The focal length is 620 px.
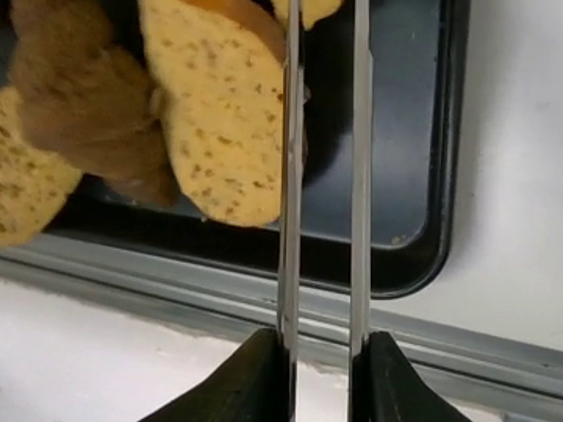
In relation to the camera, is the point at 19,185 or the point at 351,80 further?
the point at 19,185

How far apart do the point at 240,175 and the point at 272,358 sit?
0.169m

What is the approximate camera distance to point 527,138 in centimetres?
24.7

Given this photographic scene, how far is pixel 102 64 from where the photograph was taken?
0.891ft

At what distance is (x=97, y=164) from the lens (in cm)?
29.7

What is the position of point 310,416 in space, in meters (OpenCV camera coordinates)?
(0.018, 0.128, 0.373)

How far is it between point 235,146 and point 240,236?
6.4 centimetres

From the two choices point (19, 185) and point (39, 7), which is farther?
point (19, 185)

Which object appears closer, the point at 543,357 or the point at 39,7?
the point at 39,7

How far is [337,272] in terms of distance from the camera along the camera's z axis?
0.997 feet

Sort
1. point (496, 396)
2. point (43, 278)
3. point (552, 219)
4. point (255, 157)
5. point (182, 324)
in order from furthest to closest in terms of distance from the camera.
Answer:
point (43, 278) > point (182, 324) > point (496, 396) > point (255, 157) > point (552, 219)

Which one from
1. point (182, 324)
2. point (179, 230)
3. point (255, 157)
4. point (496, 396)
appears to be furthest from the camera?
point (182, 324)

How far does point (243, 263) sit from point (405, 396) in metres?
0.232

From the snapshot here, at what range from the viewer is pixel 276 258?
0.319 meters

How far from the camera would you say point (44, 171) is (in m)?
0.345

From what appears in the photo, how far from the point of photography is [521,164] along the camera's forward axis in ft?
0.831

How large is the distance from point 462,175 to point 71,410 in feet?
1.261

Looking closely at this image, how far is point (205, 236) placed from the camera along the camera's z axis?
34.0 centimetres

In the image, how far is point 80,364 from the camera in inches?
18.02

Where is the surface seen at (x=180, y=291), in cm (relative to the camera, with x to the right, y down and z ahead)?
(-6.2, 5.1, 39.1)

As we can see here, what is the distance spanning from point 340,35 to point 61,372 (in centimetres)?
34.7

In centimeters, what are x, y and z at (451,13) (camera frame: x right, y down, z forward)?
(6.2, -7.2, 22.4)

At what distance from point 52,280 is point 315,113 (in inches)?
9.75
